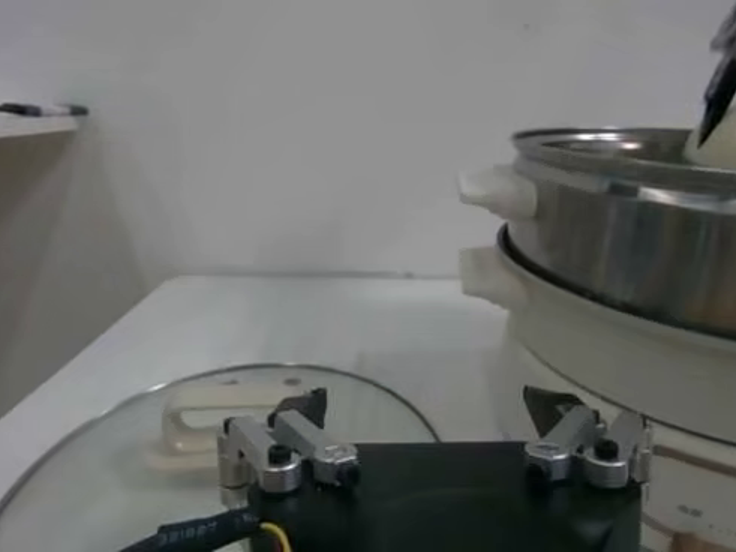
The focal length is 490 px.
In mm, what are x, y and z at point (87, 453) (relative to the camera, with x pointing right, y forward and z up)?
(-201, 365, -128)

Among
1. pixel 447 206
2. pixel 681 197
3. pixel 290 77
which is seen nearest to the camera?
pixel 681 197

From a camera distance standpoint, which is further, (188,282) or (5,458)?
(188,282)

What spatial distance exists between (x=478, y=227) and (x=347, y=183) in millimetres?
185

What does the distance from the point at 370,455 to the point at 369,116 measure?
20.38 inches

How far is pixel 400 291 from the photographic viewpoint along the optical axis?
63.5 cm

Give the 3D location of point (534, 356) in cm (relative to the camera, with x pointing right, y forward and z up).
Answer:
(10.7, 31.0, -5.2)

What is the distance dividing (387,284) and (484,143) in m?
0.22

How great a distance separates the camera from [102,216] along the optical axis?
681 mm

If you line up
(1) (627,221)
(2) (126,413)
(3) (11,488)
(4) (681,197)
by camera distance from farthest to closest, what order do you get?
(2) (126,413) > (3) (11,488) > (1) (627,221) > (4) (681,197)

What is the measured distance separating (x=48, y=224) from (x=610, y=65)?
29.71 inches

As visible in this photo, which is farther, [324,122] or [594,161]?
[324,122]

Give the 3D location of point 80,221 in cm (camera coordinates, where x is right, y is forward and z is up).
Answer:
(-38.4, 68.4, 7.3)

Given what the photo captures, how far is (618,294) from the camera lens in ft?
0.78

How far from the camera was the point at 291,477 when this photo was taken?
152 mm

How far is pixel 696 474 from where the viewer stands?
236 mm

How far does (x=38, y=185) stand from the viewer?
670mm

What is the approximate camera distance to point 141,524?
307mm

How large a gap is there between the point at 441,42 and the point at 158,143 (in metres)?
0.38

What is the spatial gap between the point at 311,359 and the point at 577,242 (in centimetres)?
30.1

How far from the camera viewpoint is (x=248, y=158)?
64.3 centimetres

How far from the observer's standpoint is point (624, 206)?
0.740 feet

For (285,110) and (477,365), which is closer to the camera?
(477,365)
